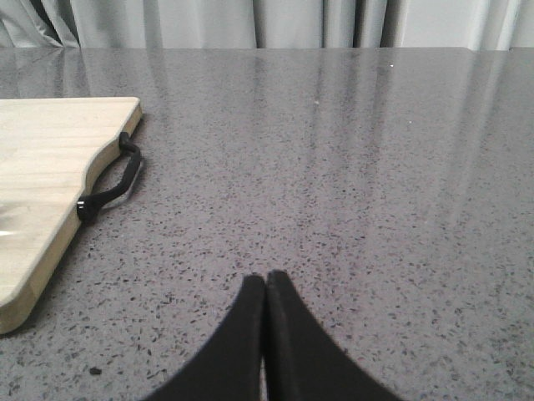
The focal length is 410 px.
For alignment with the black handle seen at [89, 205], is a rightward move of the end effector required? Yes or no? no
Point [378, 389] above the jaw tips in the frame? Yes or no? no
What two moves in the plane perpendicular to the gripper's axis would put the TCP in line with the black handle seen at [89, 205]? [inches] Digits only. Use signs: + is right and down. (-4.2, 0.9)
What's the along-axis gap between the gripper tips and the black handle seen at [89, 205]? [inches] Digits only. 5.2
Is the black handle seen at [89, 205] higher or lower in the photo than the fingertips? higher
